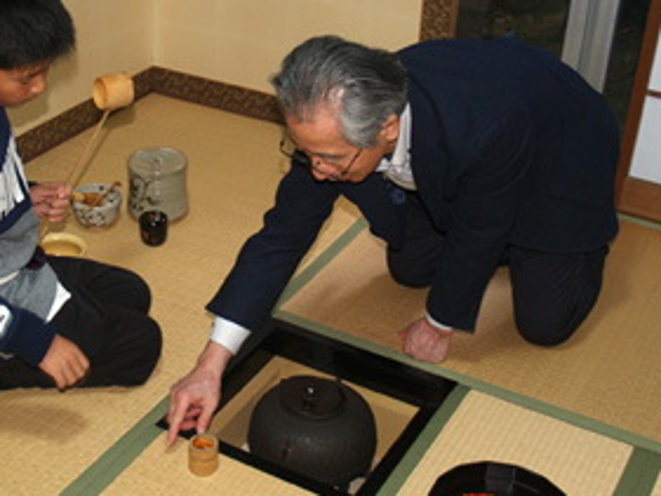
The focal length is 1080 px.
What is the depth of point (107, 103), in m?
3.36
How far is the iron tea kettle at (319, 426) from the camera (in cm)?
238.1
